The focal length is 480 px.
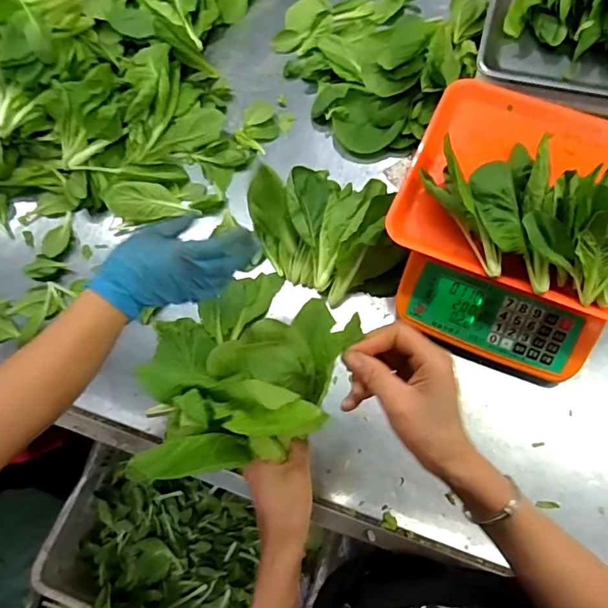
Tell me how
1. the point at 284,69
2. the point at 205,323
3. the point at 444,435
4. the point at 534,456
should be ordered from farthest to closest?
the point at 284,69
the point at 205,323
the point at 534,456
the point at 444,435

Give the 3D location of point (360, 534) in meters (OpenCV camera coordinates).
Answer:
(0.063, 0.255, 0.494)

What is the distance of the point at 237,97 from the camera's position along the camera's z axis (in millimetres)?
777

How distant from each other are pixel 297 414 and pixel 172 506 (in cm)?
83.6

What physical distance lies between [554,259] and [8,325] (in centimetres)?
67.7

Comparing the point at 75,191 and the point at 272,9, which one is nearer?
the point at 75,191

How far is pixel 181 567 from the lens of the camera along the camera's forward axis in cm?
102.1

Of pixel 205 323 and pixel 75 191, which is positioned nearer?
pixel 205 323

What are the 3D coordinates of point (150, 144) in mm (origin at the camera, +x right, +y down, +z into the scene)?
(-205, -212, 739)

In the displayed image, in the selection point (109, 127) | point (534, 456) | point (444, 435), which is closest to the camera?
point (444, 435)

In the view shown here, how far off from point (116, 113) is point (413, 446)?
60.5cm

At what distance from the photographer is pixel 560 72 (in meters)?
0.581

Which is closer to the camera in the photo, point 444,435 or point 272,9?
point 444,435

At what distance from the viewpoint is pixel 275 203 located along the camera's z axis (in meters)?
0.604

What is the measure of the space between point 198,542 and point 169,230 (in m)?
0.776

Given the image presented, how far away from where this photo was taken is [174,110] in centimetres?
74.1

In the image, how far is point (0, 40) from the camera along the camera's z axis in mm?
675

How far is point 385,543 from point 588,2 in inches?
26.03

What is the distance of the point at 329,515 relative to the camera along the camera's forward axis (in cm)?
52.1

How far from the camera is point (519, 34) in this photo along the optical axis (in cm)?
60.9

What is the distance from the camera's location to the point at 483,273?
1.591 ft

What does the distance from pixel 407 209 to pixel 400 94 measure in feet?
0.817

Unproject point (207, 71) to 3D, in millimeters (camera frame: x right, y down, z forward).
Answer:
(-132, -333, 783)
